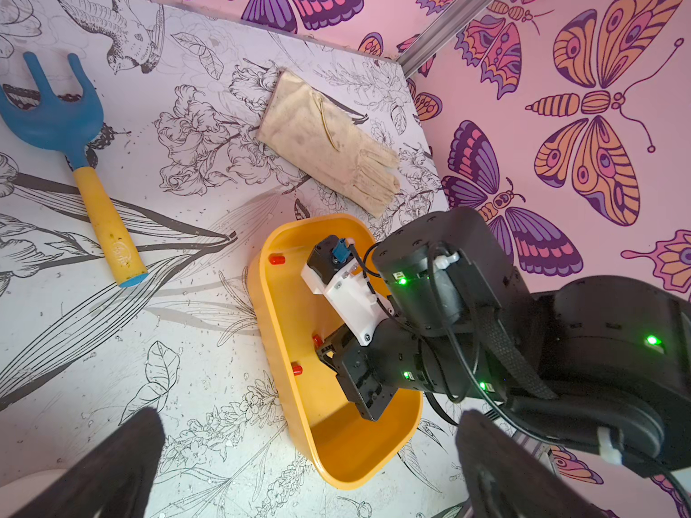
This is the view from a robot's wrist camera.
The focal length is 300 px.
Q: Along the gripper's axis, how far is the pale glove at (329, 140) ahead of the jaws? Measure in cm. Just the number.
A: 42
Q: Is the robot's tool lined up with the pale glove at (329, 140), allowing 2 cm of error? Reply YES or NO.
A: NO
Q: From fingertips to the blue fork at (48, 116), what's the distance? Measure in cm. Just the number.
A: 32
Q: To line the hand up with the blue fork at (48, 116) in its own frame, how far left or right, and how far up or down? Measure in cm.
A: 22 to the left, 7 up
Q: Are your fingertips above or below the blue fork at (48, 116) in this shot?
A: below
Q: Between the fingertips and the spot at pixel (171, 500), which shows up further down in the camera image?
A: the spot at pixel (171, 500)
